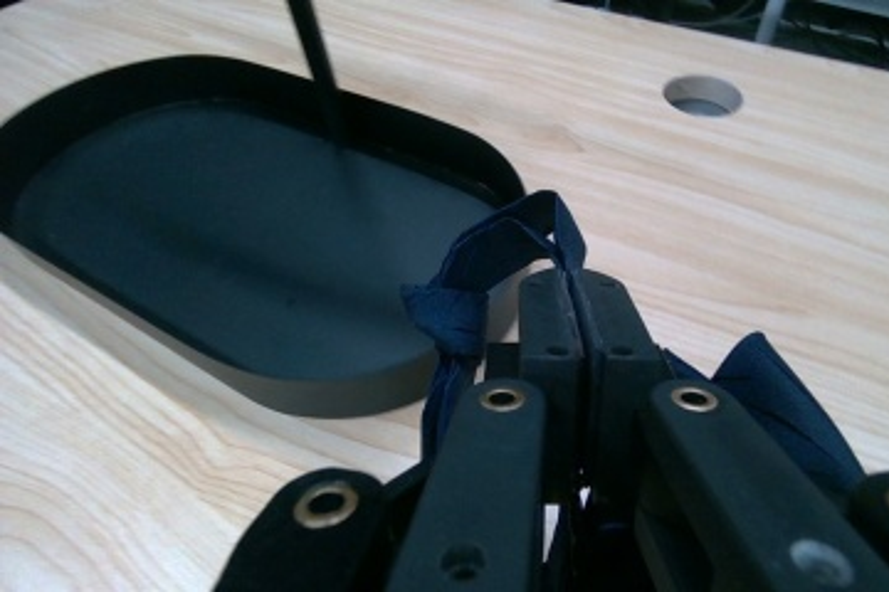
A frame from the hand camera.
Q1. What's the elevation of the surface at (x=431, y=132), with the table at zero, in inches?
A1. 1.0 inches.

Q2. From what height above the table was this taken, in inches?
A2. 7.3 inches.

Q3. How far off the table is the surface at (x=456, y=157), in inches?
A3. 0.6 inches.

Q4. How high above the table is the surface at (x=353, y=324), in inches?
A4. 0.0 inches.

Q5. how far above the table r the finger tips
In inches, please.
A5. 3.7 inches.

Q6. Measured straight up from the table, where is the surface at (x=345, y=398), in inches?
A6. 0.7 inches.

